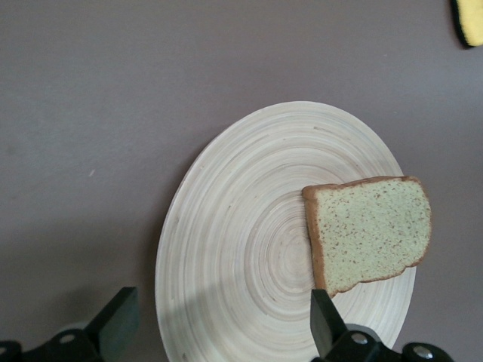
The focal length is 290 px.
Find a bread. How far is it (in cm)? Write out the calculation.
Location: (370, 224)
Edges: (363, 179), (377, 280)
Apparent size = √((377 - 363)² + (280 - 179)²) = 102 px
Real size ≈ 11.0 cm
Depth = focal length × real size / apparent size = 290 × 11.0 / 102 = 31.3 cm
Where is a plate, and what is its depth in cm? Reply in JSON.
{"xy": [235, 279], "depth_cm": 26.2}
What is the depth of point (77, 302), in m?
0.217
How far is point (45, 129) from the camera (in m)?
0.208
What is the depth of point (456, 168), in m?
0.458
